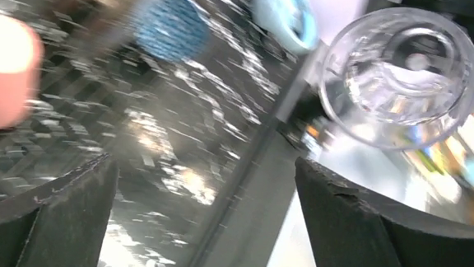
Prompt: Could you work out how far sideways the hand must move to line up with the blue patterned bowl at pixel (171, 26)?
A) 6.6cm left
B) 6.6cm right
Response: A)

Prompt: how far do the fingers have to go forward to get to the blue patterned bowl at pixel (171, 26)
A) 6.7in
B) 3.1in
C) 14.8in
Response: C)

